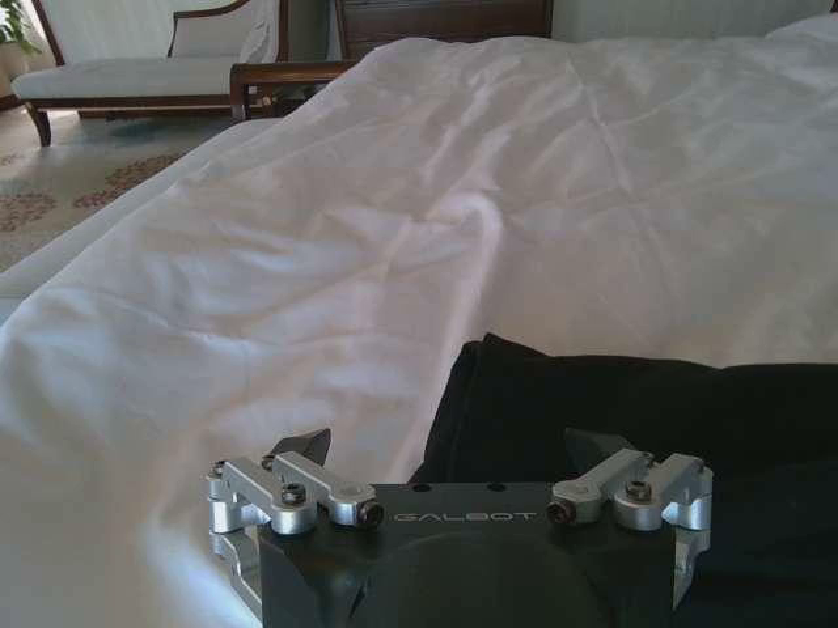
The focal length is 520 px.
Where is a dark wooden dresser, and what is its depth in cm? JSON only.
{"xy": [368, 22], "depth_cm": 275.2}
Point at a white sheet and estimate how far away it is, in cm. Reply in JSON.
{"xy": [616, 196], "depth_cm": 47.9}
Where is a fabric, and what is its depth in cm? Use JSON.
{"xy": [761, 425], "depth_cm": 24.0}
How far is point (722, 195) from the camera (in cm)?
47.3
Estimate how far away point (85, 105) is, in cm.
290.4
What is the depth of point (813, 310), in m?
0.339
